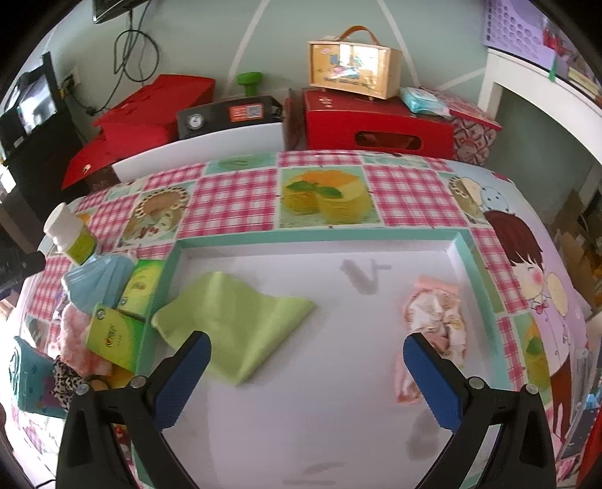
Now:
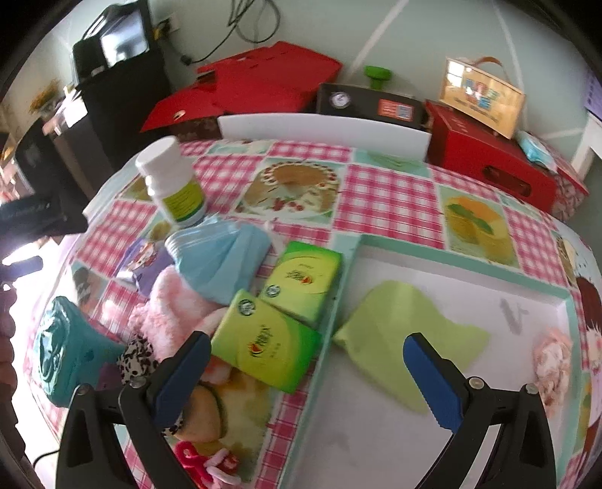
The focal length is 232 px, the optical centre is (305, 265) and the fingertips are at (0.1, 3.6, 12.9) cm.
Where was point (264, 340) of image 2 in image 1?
[112, 334]
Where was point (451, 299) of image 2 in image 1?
[273, 275]
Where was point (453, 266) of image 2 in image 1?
[278, 242]
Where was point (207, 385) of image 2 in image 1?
[101, 378]
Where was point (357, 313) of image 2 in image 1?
[169, 305]
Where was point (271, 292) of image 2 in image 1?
[122, 302]
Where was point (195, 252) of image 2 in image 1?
[78, 285]
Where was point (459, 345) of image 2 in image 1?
[273, 318]
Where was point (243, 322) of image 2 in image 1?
[99, 324]
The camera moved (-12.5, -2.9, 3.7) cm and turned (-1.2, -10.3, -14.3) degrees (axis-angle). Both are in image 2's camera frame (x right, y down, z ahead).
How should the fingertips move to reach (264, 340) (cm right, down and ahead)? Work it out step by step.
Match in image 1: (112, 334)
Lens distortion: too large to triangulate
Estimated depth ≈ 13.5 cm
Right of the camera ≈ -2.5 cm
Down from the camera ≈ 4.6 cm
Offset = (right, down, depth) - fingertips = (-2.5, 4.6, 13.5) - (0.1, 3.6, 12.9) = (-2.6, 1.0, 0.6) cm
Would closing now pinch that exact spot? maybe
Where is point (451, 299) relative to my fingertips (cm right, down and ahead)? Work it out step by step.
Match in image 1: (273, 275)
Lens distortion: too large to triangulate
Estimated depth ≈ 17.7 cm
Right of the camera ≈ 13.2 cm
Down from the camera ≈ 3.1 cm
Offset = (right, down, depth) - fingertips = (13.2, 3.1, 17.7) - (0.1, 3.6, 12.9) = (13.1, -0.5, 4.8) cm
Would closing now pinch that exact spot? no
